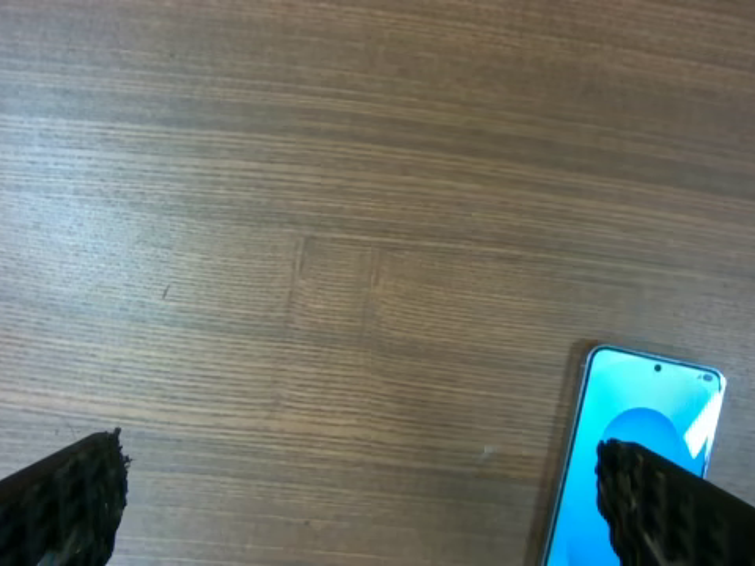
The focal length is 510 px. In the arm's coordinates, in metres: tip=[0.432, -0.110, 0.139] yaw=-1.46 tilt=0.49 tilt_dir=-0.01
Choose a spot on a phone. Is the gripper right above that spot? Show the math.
Phone: at (648, 400)
Spot straight below the gripper: (348, 365)
Error right in the image ≈ 0.146 m
Error up in the image ≈ -0.015 m
Image right, in the arm's axes = (cos(yaw), sin(yaw)) = (cos(-1.46), sin(-1.46)) = (0.111, -0.994)
Image up, in the arm's axes = (-sin(yaw), cos(yaw)) = (0.994, 0.111)
Move = error right × image right + error up × image up = 0.146 × (0.111, -0.994) + (-0.015) × (0.994, 0.111) = (0.001, -0.147) m
Target = tip + move = (0.432, -0.110) + (0.001, -0.147) = (0.433, -0.257) m
Length of the move = √(0.001² + (-0.147)²) = 0.147 m
Lined up (within 0.02 m)? 0.147 ≥ 0.02, so no
